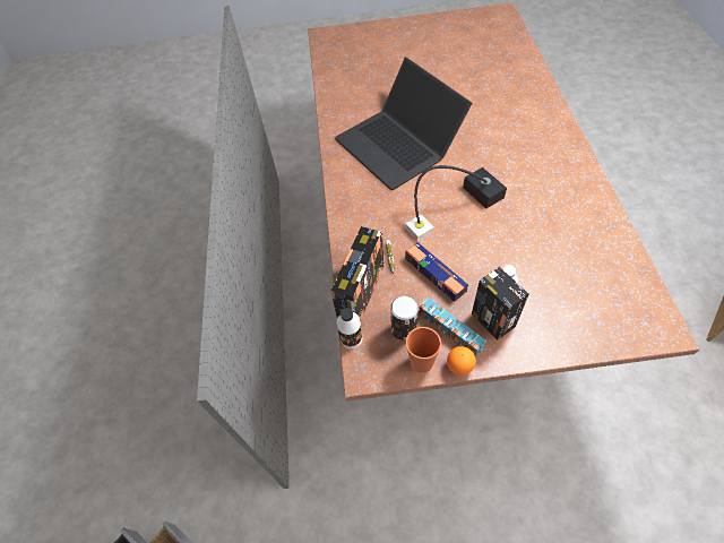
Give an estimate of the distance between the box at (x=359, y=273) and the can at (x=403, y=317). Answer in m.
0.15 m

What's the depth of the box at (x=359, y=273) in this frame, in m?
1.23 m

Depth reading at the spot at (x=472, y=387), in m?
2.11 m

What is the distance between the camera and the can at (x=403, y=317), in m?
1.20 m

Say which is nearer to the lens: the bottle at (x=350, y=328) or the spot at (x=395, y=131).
the bottle at (x=350, y=328)

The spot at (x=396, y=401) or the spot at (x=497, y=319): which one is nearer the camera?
the spot at (x=497, y=319)

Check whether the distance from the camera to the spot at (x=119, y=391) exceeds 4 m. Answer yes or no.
no

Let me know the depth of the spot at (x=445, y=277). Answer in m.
1.35 m

